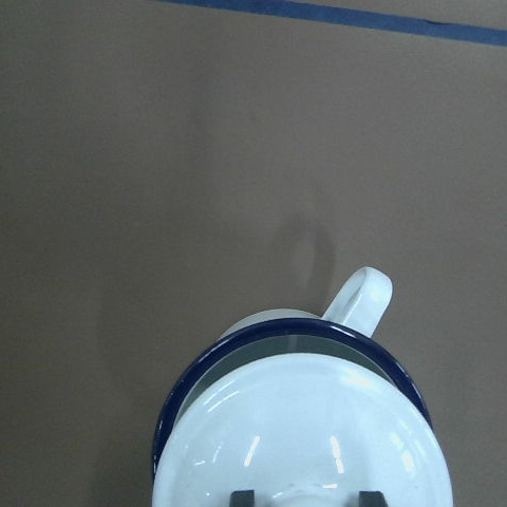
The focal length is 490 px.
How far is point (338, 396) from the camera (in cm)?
13.4
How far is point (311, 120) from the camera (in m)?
0.288
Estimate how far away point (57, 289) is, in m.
0.283
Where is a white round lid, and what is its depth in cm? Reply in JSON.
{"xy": [297, 428], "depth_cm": 13.0}
